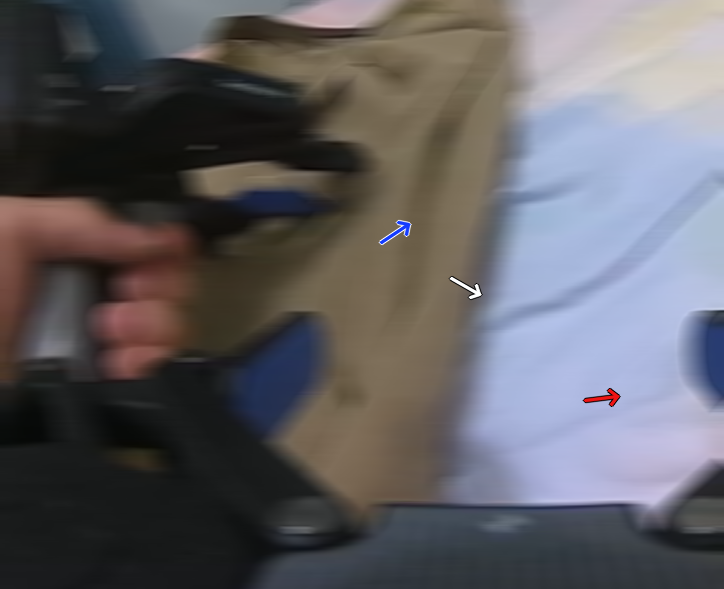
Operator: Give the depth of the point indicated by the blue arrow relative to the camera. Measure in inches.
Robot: roughly 11.5 inches
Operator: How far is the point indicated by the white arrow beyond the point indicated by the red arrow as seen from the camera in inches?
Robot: roughly 2.4 inches
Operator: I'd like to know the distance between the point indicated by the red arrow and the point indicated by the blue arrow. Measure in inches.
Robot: roughly 4.7 inches
